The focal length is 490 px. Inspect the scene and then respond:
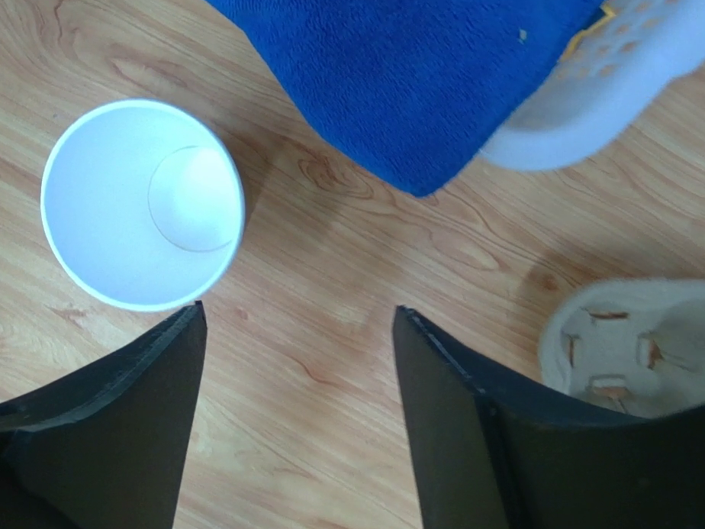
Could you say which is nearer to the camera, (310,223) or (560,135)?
(560,135)

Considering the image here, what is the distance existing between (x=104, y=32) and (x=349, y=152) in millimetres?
192

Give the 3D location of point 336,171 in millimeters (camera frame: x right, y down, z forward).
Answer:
(-10, -54, 286)

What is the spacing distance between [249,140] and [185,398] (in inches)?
7.53

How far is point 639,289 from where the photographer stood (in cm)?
25.4

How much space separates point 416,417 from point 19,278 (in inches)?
11.31

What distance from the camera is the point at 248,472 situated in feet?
1.043

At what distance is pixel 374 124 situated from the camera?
0.174m

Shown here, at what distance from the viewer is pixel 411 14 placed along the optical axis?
0.158 m

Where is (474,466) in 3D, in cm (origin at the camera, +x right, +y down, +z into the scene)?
(2.0, 3.3, 8.3)

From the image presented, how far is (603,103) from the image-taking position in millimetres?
180

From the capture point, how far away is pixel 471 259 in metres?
0.296

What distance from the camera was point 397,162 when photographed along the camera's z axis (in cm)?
17.9

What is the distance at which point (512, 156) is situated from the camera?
183 mm

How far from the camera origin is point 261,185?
286 millimetres

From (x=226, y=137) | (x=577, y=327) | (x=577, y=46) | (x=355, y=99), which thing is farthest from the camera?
(x=577, y=327)

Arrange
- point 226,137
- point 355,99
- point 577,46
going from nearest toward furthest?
point 355,99
point 577,46
point 226,137

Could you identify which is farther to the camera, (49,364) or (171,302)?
(49,364)

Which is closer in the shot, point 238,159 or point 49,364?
point 238,159

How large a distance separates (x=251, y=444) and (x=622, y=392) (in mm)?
227

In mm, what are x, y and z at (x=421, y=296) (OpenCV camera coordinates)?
(40, 19, 299)

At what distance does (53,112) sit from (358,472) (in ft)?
0.962

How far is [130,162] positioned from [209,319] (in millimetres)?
106
